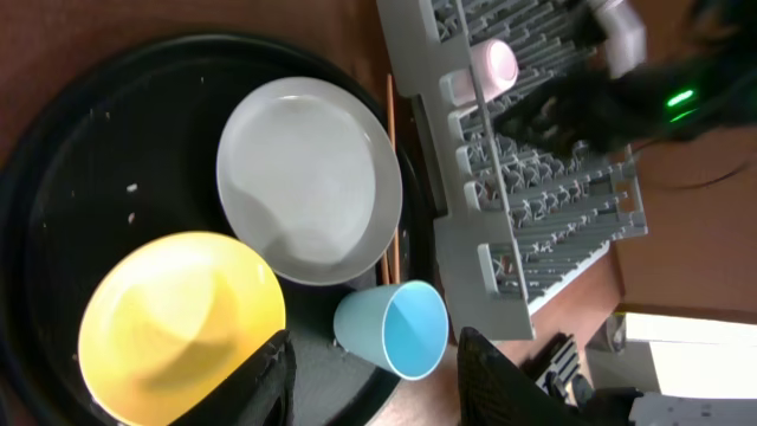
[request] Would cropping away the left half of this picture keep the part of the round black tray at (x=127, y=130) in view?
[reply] no
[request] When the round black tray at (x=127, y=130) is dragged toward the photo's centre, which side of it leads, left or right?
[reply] right
